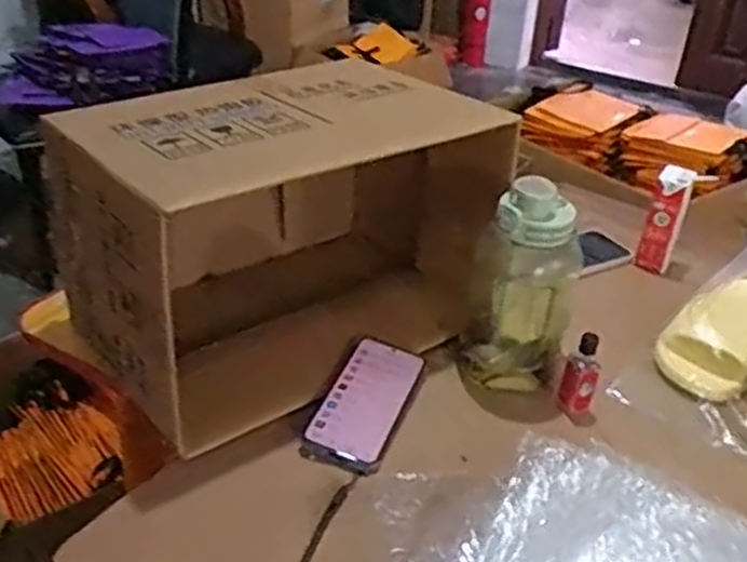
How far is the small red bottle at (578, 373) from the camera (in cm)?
81.3
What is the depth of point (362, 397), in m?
0.795
